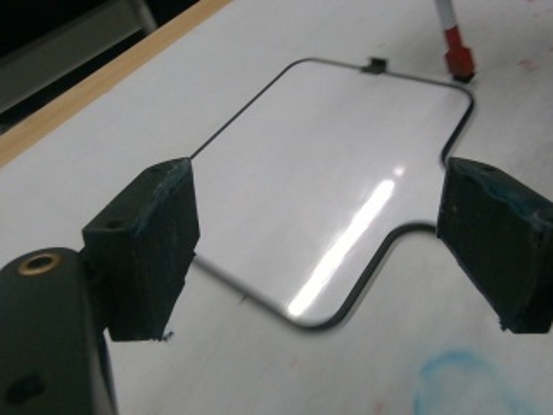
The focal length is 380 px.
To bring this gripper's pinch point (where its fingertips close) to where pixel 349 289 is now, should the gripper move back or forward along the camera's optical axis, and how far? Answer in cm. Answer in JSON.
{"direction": "forward", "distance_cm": 8.0}

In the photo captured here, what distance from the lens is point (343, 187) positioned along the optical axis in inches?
9.07

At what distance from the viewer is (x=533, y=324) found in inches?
3.10

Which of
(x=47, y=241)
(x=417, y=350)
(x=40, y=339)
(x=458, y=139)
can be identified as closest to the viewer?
(x=40, y=339)

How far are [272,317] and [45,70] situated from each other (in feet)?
5.62

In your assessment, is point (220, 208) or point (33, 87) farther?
point (33, 87)

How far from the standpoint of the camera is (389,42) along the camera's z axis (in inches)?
13.02

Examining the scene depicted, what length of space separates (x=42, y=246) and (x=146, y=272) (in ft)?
0.75

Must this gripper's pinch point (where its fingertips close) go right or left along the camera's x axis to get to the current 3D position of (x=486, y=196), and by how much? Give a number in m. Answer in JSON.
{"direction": "right", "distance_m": 0.039}

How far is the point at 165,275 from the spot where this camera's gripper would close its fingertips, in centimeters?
4.6

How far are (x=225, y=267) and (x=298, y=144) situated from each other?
0.10 metres

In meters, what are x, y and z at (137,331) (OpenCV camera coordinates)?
(-0.030, 0.027, 0.082)

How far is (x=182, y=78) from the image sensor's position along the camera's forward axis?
37.2 cm

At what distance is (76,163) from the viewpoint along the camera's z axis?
12.65 inches

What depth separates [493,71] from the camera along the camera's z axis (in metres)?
0.27

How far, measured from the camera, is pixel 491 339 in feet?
0.52

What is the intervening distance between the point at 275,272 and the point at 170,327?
63mm

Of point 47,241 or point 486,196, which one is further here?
point 47,241

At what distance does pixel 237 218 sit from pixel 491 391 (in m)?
0.16

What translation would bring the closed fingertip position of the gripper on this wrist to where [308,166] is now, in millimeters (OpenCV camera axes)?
(10, -22, 142)

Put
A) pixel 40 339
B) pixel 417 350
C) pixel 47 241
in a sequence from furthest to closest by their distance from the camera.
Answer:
pixel 47 241 > pixel 417 350 > pixel 40 339

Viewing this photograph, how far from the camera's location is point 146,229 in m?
0.08

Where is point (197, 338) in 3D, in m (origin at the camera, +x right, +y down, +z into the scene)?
(-0.040, 0.067, 0.195)

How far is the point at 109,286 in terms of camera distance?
0.258ft

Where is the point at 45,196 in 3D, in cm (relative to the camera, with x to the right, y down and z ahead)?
(-17.8, -0.9, 30.1)

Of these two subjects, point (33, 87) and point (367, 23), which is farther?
point (33, 87)

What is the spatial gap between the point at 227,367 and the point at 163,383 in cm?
3.2
